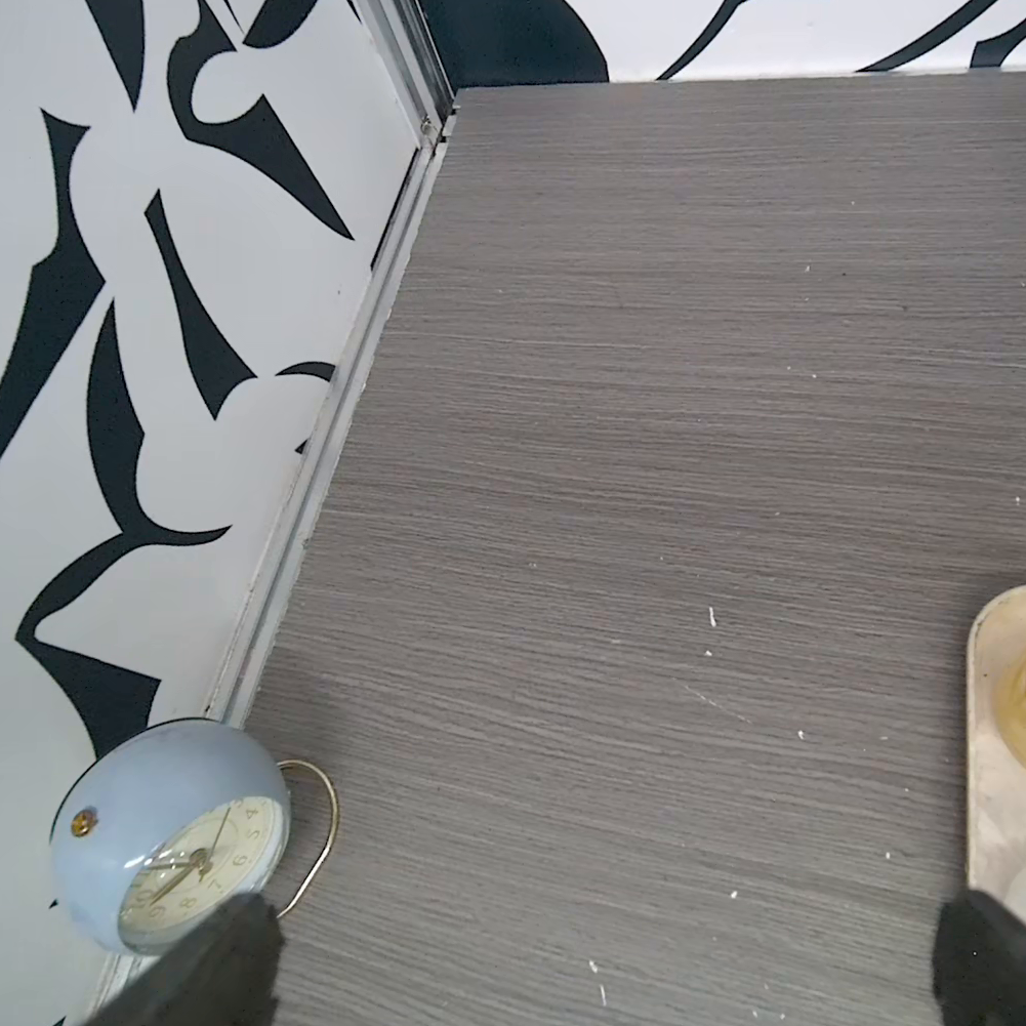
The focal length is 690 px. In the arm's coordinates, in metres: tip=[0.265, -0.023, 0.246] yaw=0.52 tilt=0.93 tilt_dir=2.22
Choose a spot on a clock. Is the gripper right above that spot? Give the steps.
Clock: pixel (169, 832)
Spot straight below the gripper: (683, 914)
Offset right in the image ~ -0.192 m
Offset up in the image ~ 0.027 m
Image right, in the arm's axes = (cos(yaw), sin(yaw)) = (cos(0.52), sin(0.52)) = (0.868, 0.497)
Image up, in the arm's axes = (-sin(yaw), cos(yaw)) = (-0.497, 0.868)
Move = offset right * image right + offset up * image up = -0.192 * (0.868, 0.497) + 0.027 * (-0.497, 0.868) = (-0.180, -0.072) m
Goal = tip + move = (0.265, -0.023) + (-0.180, -0.072) = (0.085, -0.095) m
Length of the move = sqrt((-0.180)**2 + (-0.072)**2) = 0.194 m
Lined up (within 0.02 m)? 0.194 >= 0.02, so no
